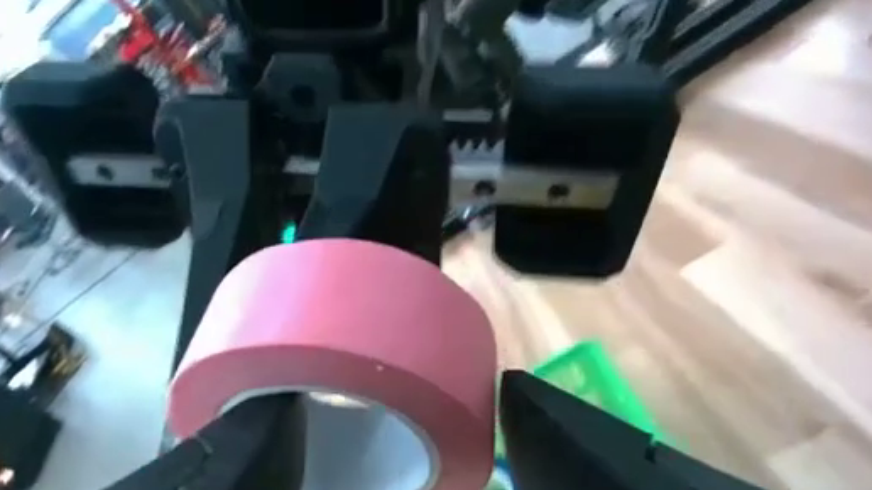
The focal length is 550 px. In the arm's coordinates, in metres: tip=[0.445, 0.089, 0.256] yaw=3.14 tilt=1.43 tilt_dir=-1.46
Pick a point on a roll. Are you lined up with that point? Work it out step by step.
Roll: at (332, 338)
Where the gripper would land, going straight down: (413, 404)
Offset right in the picture ≈ 0.004 m
Offset up in the picture ≈ -0.016 m, ignoring height (the point only appears above the landing spot because of the viewpoint)
Picture right, in the arm's axes = (cos(yaw), sin(yaw)) = (cos(3.14), sin(3.14)) = (-1.000, 0.002)
Picture up, in the arm's axes = (-sin(yaw), cos(yaw)) = (-0.002, -1.000)
Move = offset right · picture right + offset up · picture up = 0.004 · (-1.000, 0.002) + (-0.016) · (-0.002, -1.000) = (-0.004, 0.016) m
Goal = tip + move = (0.445, 0.089) + (-0.004, 0.016) = (0.441, 0.105) m
Distance to move = √((-0.004)² + 0.016²) = 0.016 m
Lined up (within 0.02 m)? 0.016 < 0.02, so yes
